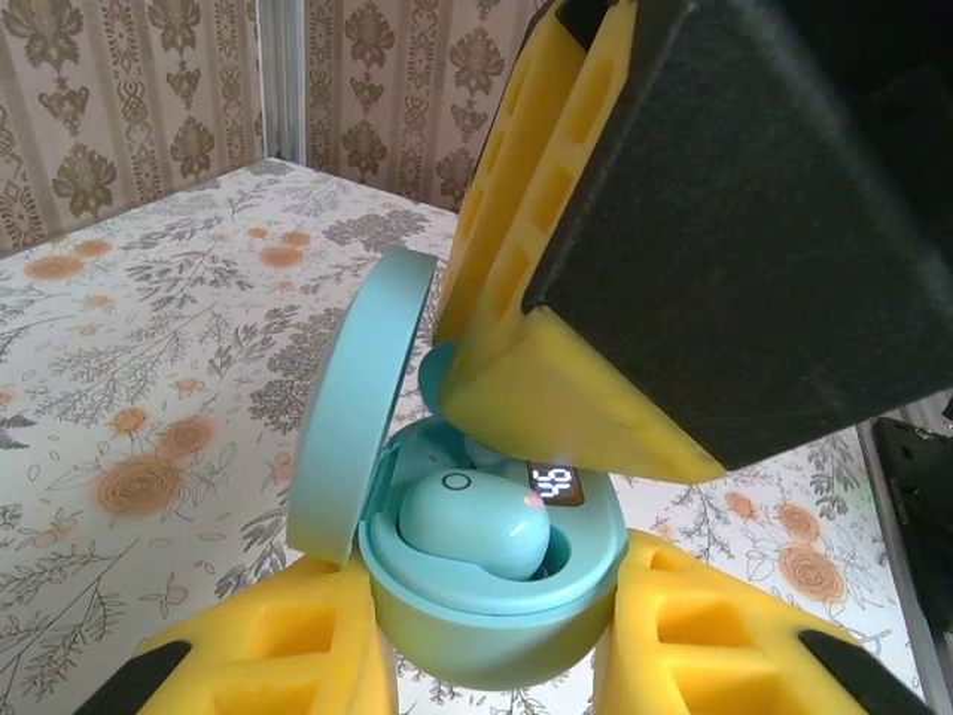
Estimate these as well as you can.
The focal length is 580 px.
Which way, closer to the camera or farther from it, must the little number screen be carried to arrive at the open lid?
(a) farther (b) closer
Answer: b
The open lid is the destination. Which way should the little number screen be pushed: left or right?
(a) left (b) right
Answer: a
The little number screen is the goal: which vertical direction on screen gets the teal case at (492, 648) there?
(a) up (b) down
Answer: a
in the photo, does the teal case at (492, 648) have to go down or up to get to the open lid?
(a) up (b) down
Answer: a
